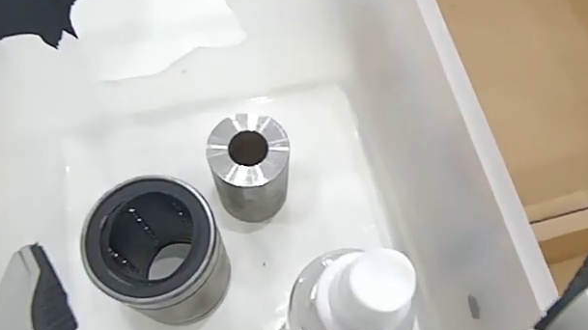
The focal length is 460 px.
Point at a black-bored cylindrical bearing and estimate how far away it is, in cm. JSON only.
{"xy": [154, 251], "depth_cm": 22.7}
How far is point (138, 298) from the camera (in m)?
0.169
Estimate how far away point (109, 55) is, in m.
0.223
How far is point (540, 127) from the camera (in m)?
0.275
